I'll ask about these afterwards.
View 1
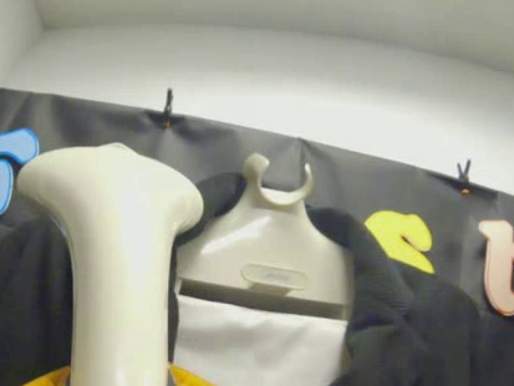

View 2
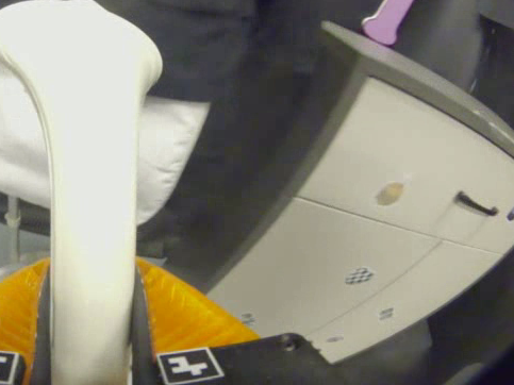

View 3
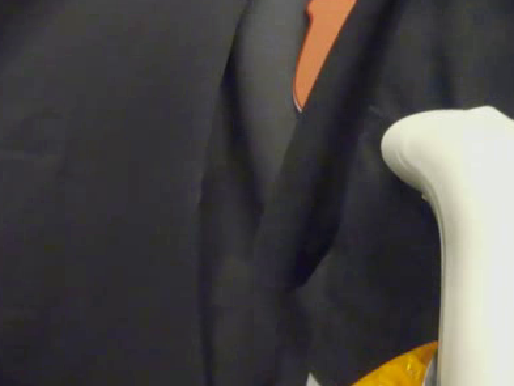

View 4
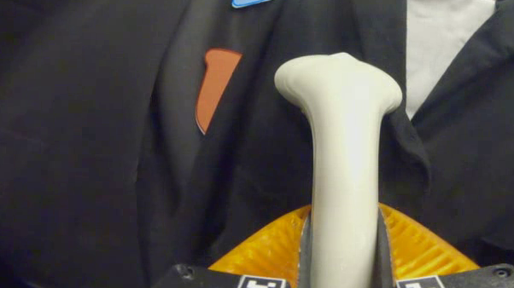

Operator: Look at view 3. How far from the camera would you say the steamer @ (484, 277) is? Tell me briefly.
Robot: Approximately 0.11 meters.
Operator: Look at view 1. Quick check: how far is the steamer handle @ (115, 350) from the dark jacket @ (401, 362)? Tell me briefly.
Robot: About 0.20 meters apart.
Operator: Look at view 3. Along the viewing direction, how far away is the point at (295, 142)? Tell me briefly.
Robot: It's about 0.32 meters away.
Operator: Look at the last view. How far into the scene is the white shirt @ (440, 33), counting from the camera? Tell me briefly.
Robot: Roughly 0.21 meters.
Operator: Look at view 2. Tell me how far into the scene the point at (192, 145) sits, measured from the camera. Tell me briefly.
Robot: That's 0.33 meters.
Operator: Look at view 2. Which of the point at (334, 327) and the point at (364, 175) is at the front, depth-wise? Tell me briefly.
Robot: The point at (364, 175) is the nearer one.
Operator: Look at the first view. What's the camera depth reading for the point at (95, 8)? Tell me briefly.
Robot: It's 1.90 meters away.
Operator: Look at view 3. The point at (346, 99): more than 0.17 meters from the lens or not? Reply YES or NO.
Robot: YES
